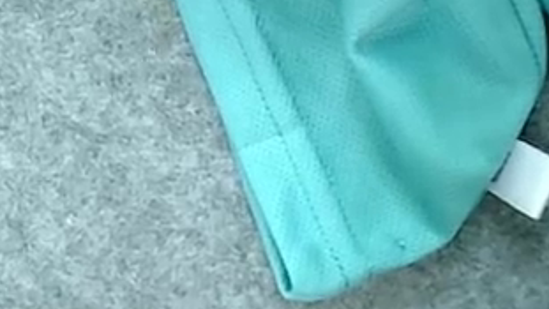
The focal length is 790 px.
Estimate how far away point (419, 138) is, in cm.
17.7
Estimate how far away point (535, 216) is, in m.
0.175
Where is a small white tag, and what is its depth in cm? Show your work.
Pixel: (525, 182)
Edges: (512, 207), (541, 151)
Span in the image = √((541 − 512)² + (207 − 151)²) = 63 px
True span ≈ 1.4 cm
Distance = focal length × true span ÷ span in the image = 790 × 1.4 ÷ 63 = 17.6 cm
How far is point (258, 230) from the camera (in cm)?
19.7
